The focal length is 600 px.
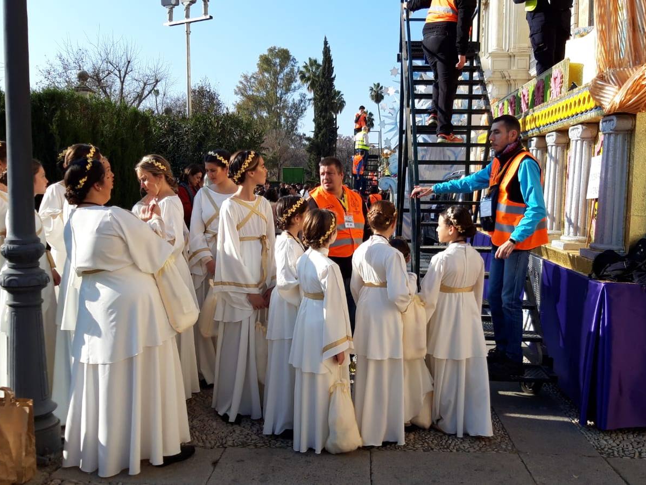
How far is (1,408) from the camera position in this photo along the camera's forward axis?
3.27 m

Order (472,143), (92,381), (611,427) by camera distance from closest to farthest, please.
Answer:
1. (92,381)
2. (611,427)
3. (472,143)

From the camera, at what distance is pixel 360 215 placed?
5.25 m

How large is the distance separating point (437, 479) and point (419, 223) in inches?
111

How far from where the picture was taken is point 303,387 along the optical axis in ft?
12.4

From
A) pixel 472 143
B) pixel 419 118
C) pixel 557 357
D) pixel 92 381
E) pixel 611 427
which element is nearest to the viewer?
pixel 92 381

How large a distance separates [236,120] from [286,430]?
17.9m

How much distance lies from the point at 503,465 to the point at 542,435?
0.66m

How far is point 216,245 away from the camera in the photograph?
5.11 meters

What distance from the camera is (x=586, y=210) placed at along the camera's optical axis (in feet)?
18.1

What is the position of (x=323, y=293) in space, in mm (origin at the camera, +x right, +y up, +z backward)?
(2, -314, -3706)

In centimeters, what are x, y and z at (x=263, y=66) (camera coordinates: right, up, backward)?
(-560, 1663, -5683)

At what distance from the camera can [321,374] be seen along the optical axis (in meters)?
3.72

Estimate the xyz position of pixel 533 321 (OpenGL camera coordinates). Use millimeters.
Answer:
(1939, -727, -5499)

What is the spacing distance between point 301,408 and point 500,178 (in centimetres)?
253

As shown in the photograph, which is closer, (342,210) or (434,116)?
(342,210)

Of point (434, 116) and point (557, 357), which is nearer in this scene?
point (557, 357)

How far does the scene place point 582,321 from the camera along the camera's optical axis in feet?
14.6

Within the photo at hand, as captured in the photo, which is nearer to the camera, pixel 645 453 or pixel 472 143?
pixel 645 453

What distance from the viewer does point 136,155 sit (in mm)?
10524

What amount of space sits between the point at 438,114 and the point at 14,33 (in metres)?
4.63

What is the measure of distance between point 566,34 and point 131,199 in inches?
279

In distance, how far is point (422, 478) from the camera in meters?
3.57
